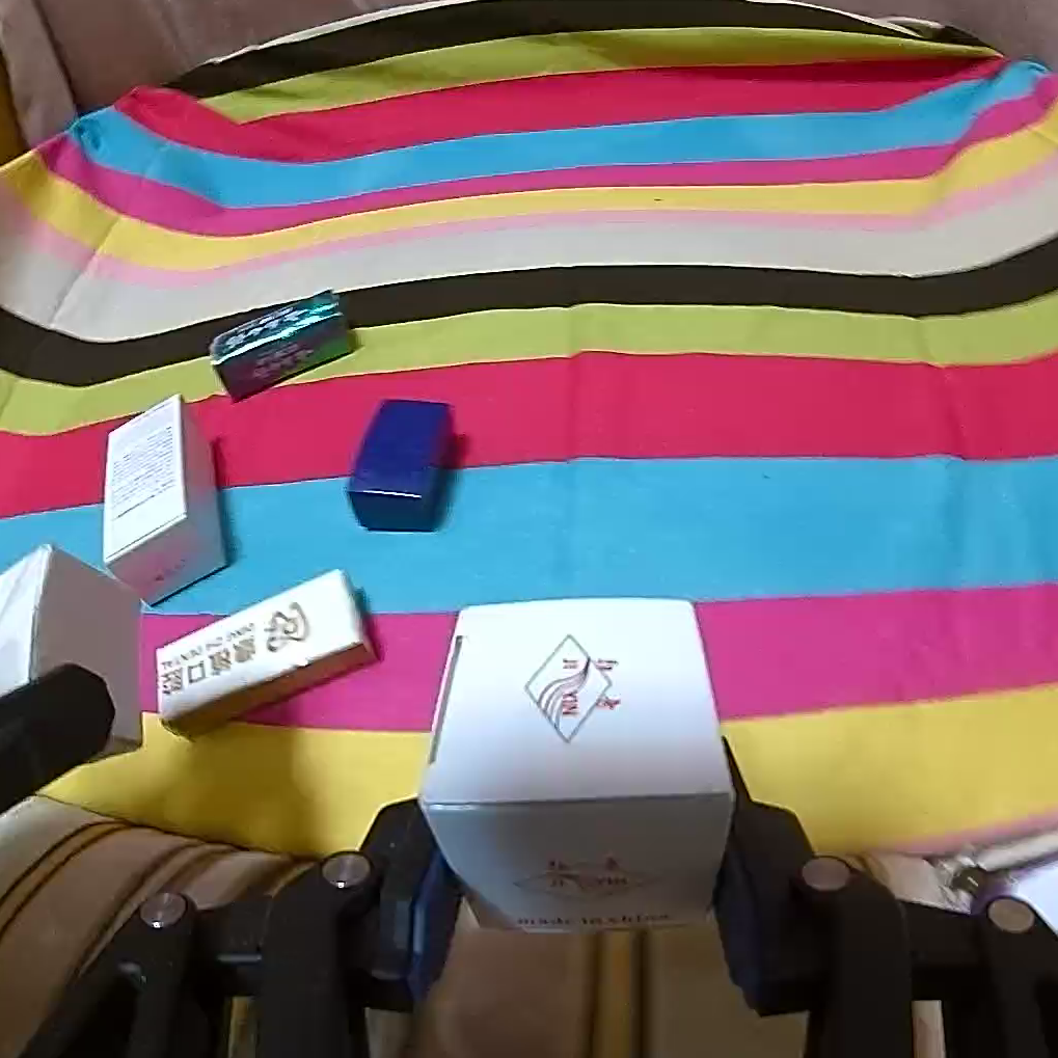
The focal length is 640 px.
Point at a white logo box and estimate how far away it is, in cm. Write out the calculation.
Position in the image: (580, 749)
Opposite edges: (422, 773), (727, 759)
Size in the image = √((727 - 422)² + (773 - 759)²) = 305 px
Real size ≈ 3.9 cm
Depth = focal length · real size / size in the image = 640 · 3.9 / 305 = 8.2 cm
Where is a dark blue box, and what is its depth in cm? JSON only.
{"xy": [404, 463], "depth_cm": 21.9}
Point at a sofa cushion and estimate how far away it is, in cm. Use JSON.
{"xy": [92, 894], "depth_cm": 12.2}
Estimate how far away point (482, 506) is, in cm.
23.7
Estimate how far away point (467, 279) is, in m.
0.33
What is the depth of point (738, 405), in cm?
26.0
